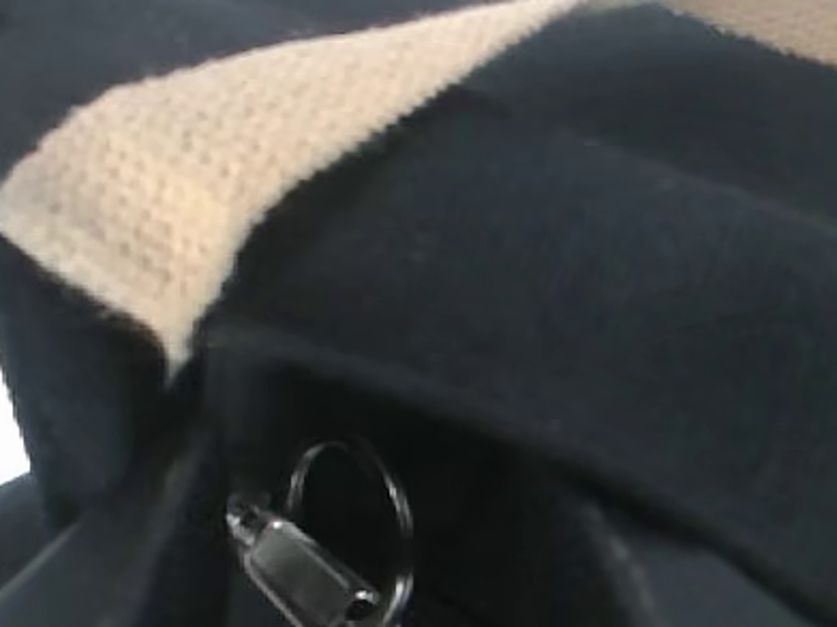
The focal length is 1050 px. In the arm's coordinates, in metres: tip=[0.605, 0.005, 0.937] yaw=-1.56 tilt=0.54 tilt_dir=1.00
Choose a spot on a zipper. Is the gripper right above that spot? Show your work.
Zipper: pixel (339, 585)
Going straight down, the gripper lands at: (373, 497)
Gap right in the picture ≈ 0.001 m
Gap up in the picture ≈ -0.005 m
Picture right, in the arm's axes = (cos(yaw), sin(yaw)) = (cos(-1.56), sin(-1.56)) = (0.011, -1.000)
Picture up, in the arm's axes = (-sin(yaw), cos(yaw)) = (1.000, 0.011)
Move = gap right × picture right + gap up × picture up = 0.001 × (0.011, -1.000) + (-0.005) × (1.000, 0.011) = (-0.005, -0.001) m
New position = tip + move = (0.605, 0.005) + (-0.005, -0.001) = (0.600, 0.004) m
Length of the move = √((-0.005)² + (-0.001)²) = 0.005 m
Lined up (within 0.02 m)? 0.005 < 0.02, so yes
